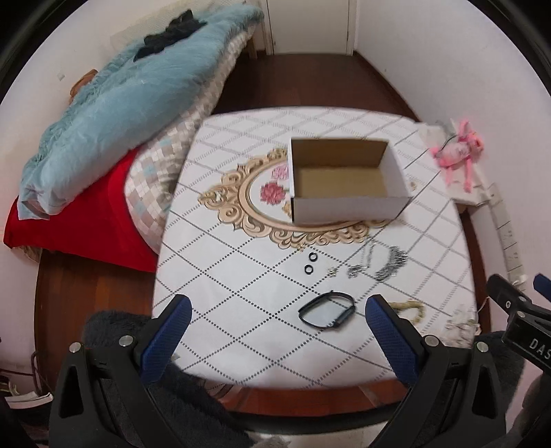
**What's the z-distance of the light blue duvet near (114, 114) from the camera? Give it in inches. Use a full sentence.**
Looking through the camera, the light blue duvet near (114, 114) is about 12.1 in away.

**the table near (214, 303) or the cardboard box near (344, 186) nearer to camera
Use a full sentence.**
Depth-wise, of the table near (214, 303) and the cardboard box near (344, 186), the nearer is the table.

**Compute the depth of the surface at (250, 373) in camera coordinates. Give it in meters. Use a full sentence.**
In camera coordinates, the surface at (250, 373) has a depth of 0.244 m.

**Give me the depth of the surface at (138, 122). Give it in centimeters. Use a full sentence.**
The surface at (138, 122) has a depth from the camera of 34.6 cm.

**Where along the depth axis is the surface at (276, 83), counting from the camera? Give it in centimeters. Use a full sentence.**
From the viewpoint of this photo, the surface at (276, 83) is 130.4 cm away.

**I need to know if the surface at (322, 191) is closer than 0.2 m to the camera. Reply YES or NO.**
NO

